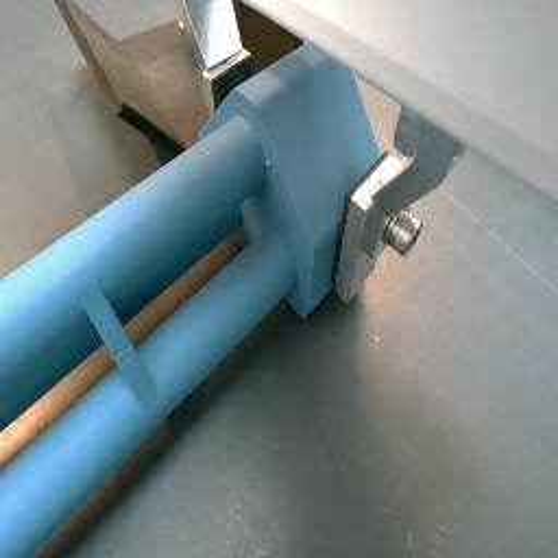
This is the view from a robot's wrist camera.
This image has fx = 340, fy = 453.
[request] What distance is pixel (38, 454) from the camera at, in cm?
[reply] 9.6cm
[request] what depth is pixel (57, 75) at
[cm]
[reply] 23.4cm
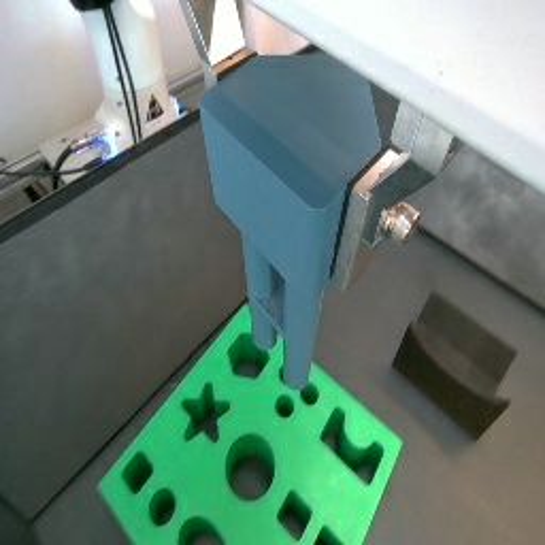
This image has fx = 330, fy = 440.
[request] What distance is pixel (43, 56) from the camera at, in cm?
[reply] 69.1cm
[request] what depth is pixel (54, 284) at
[cm]
[reply] 37.7cm
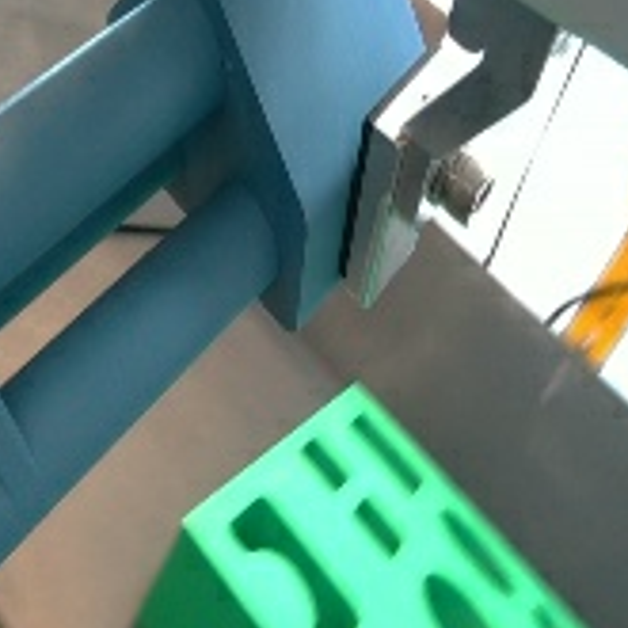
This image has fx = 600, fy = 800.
[request] What distance is pixel (302, 135) from the camera at, in cm?
[reply] 11.5cm
[request] what depth is pixel (85, 196) at
[cm]
[reply] 9.9cm
